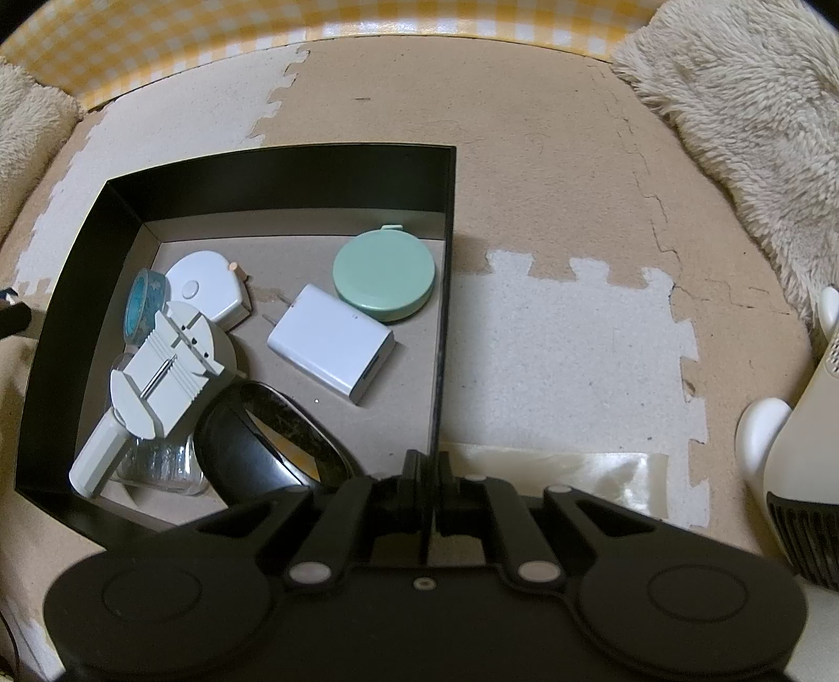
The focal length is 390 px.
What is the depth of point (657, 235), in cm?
21.1
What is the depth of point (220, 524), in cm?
6.5
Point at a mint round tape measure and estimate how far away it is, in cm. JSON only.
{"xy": [383, 270], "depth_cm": 18.0}
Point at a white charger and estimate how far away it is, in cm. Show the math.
Pixel: (321, 334)
Endpoints: (309, 374), (352, 307)
Size in pixels = √((352 - 309)² + (374 - 307)²) = 80 px
Physical size ≈ 3.4 cm
Distance from the camera = focal length · physical size / size in pixels = 390 · 3.4 / 80 = 16.6 cm
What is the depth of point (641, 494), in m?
0.157
